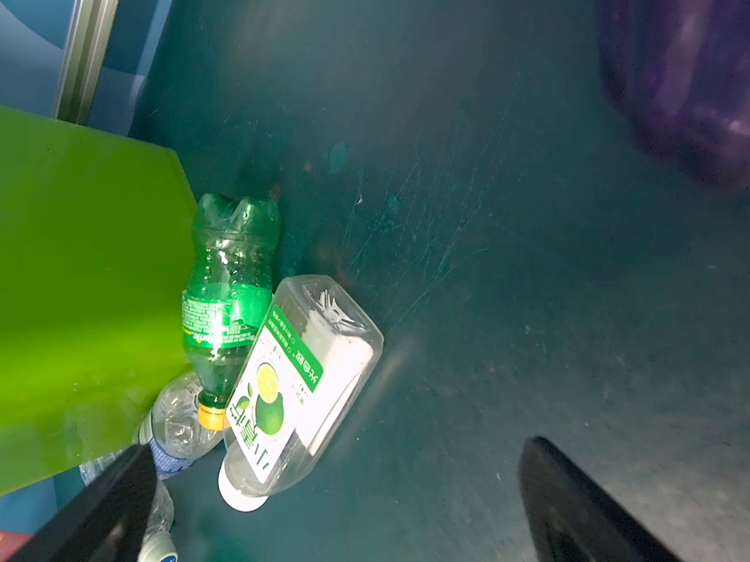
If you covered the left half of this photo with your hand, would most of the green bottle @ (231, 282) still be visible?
No.

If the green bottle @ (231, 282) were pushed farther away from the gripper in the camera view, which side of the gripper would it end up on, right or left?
Left.

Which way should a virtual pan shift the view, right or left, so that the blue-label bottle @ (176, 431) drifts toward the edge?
Right.

